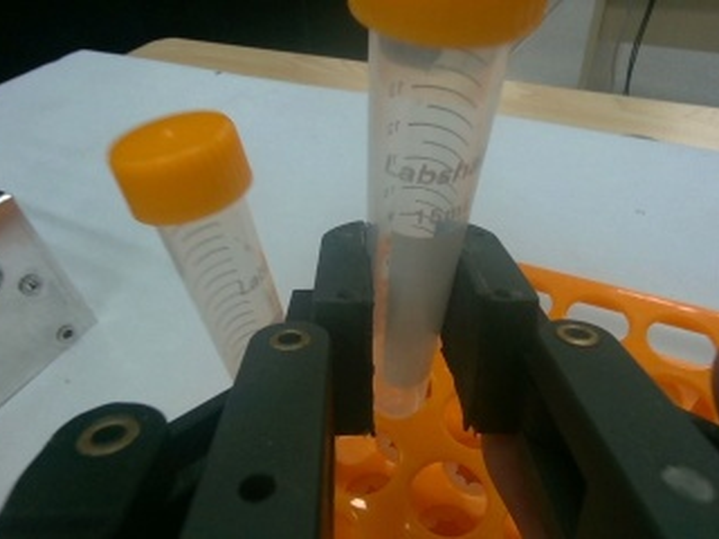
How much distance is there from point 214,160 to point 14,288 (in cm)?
16.7

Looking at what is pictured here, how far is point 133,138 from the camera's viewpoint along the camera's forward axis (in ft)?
0.27

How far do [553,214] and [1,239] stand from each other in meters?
0.25

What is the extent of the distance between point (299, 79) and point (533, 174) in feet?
0.90

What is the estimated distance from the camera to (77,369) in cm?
21.4

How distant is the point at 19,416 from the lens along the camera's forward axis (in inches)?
7.86

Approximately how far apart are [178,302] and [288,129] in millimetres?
168

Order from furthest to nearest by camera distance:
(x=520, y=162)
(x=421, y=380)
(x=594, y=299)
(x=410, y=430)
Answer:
(x=520, y=162), (x=594, y=299), (x=410, y=430), (x=421, y=380)

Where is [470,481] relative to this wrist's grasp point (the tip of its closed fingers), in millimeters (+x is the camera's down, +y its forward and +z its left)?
(45, 5, -16)

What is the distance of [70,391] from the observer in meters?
0.21

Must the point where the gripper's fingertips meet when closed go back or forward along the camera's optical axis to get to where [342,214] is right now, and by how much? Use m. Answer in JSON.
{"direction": "forward", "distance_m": 0.163}

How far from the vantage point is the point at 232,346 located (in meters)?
0.10

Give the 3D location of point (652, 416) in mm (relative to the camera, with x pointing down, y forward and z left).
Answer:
(17, 56, -34)

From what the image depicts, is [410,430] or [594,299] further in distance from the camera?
[594,299]

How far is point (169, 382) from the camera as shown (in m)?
0.20

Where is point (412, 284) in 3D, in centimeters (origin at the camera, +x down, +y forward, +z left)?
(0.2, 7.3, -0.8)

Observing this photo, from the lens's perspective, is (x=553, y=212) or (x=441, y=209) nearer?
(x=441, y=209)

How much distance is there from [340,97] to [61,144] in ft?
0.70

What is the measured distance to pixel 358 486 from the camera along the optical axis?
0.12 m

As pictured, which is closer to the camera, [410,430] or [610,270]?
[410,430]

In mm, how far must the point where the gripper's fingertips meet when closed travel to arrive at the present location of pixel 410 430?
37

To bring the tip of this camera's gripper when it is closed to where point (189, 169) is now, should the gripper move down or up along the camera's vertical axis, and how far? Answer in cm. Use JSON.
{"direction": "up", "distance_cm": 2.2}

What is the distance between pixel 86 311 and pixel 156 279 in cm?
3.6

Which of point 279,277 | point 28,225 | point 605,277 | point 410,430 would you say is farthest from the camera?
point 279,277

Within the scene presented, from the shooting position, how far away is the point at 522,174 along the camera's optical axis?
0.932 ft

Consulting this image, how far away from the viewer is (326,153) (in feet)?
1.06

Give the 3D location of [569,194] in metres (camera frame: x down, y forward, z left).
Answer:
(-0.041, 0.266, -0.116)
